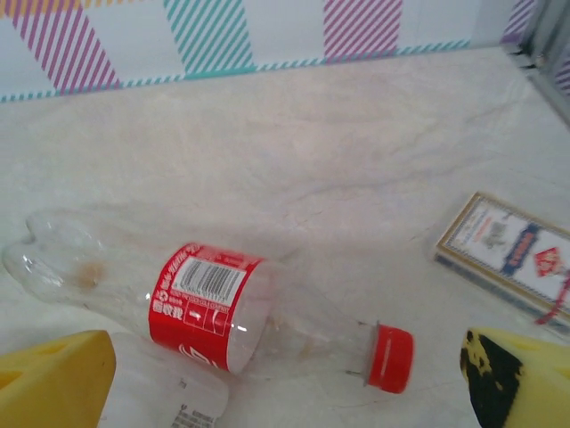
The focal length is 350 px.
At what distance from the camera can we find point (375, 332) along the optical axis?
6.93 inches

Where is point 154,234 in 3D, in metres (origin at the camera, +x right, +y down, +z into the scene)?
(-0.100, 0.015, 0.277)

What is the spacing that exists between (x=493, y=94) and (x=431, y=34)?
0.417 feet

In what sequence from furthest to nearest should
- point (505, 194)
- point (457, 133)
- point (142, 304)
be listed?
point (457, 133), point (505, 194), point (142, 304)

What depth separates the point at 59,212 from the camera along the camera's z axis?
0.982 ft

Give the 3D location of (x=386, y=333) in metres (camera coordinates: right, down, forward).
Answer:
(0.051, 0.058, 0.170)

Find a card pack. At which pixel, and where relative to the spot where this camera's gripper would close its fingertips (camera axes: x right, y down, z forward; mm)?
(508, 250), offset (141, -13, 124)

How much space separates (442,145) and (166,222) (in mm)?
243

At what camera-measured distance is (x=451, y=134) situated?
0.310 m

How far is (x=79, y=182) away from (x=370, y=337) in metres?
0.291

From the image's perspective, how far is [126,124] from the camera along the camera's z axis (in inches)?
14.63

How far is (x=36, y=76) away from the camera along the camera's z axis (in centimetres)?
43.9

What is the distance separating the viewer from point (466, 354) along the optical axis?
91 mm

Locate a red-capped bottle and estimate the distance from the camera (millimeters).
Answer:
[209,308], 168 millimeters

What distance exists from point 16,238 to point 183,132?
173 millimetres

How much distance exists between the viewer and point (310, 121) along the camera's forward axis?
34.1cm

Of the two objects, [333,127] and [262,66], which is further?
[262,66]

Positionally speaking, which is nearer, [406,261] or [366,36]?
[406,261]

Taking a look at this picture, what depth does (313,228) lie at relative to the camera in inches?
10.41
